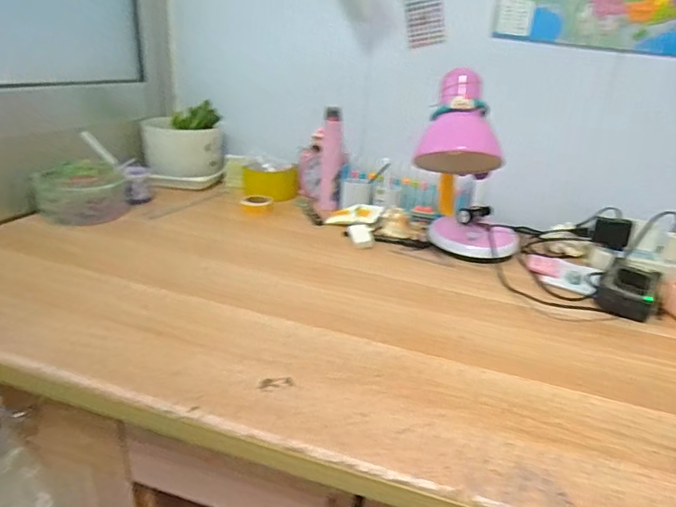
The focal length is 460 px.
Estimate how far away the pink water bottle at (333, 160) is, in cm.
82.7
